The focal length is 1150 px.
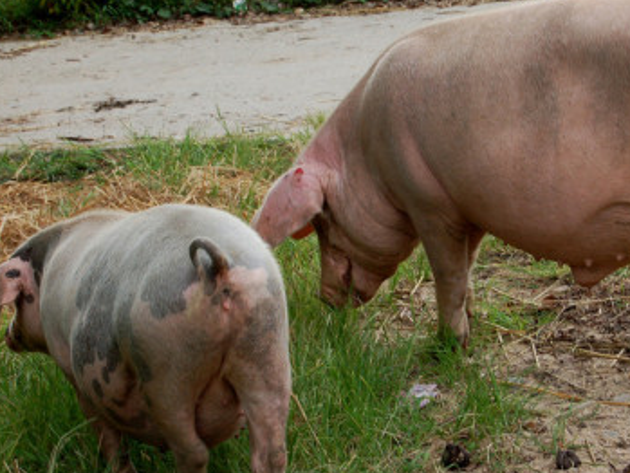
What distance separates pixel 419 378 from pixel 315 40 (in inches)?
216

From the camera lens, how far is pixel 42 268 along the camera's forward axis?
3.54 m

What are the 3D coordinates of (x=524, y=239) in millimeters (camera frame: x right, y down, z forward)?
(676, 9, 3676)

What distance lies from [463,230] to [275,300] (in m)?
1.27

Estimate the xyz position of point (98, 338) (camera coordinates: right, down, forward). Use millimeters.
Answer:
(-554, 261, 2970)

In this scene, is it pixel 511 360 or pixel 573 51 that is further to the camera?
pixel 511 360

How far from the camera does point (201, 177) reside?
5531mm

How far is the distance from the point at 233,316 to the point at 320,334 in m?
1.34

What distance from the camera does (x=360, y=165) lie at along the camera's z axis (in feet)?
13.5

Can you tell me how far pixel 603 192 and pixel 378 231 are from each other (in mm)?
998

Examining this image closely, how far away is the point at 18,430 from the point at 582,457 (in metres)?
1.67

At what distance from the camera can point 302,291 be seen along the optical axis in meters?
4.43

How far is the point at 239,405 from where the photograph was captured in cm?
298

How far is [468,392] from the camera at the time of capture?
143 inches

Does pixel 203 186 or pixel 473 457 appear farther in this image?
pixel 203 186

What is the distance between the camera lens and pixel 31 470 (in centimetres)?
335

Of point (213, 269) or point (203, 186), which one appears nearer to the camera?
point (213, 269)

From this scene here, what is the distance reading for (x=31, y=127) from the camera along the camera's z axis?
718 cm

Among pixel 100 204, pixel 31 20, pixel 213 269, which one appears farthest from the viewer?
pixel 31 20

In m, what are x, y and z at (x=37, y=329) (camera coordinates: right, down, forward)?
(-0.86, 0.29, 3.59)

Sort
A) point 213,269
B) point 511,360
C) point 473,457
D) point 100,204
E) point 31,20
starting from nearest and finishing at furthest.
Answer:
point 213,269
point 473,457
point 511,360
point 100,204
point 31,20

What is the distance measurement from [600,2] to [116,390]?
1817 mm

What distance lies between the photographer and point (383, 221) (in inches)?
162
